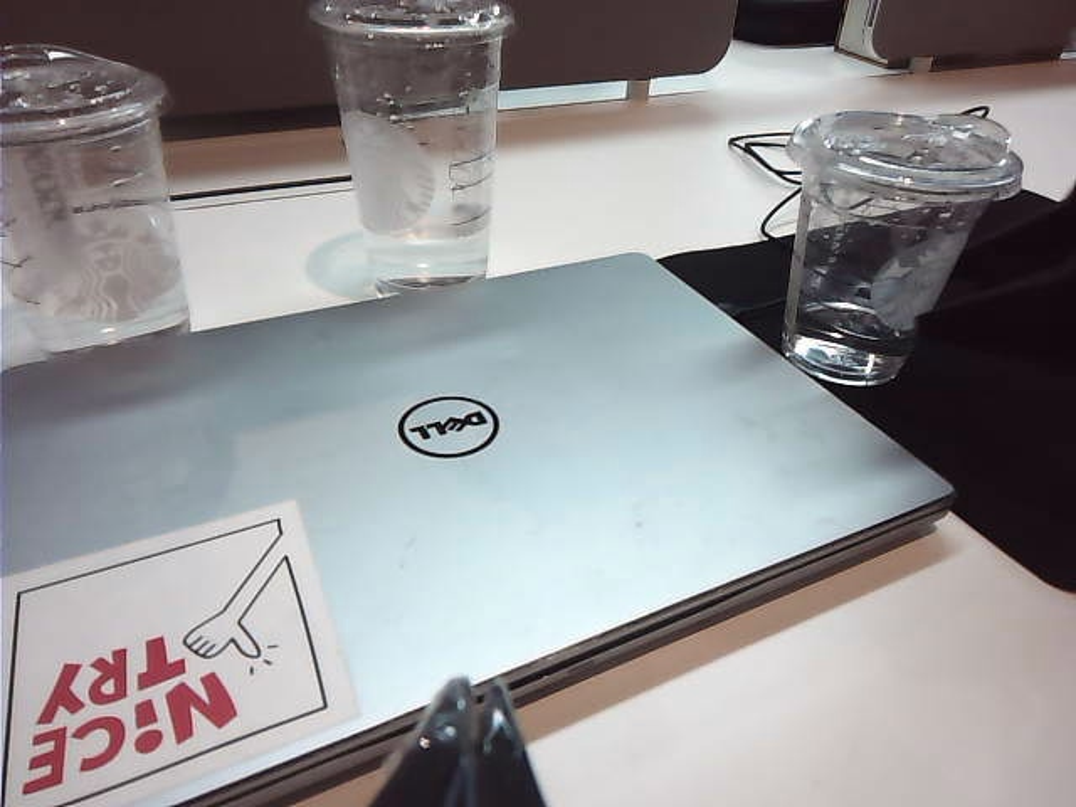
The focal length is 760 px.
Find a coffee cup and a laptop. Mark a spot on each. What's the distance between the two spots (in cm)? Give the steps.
Coffee cup: pixel (883, 253), depth: about 33.5 cm
Laptop: pixel (506, 456), depth: about 29.6 cm
Difference across the image: about 18.4 cm
Depth difference = 33.5 - 29.6 = 3.9 cm
Distance = sqrt(difference across the image^2 + depth difference^2) = sqrt(18.4^2 + 3.9^2) = 18.8 cm
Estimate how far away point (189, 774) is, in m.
0.190
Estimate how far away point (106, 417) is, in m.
0.307
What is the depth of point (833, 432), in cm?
31.9
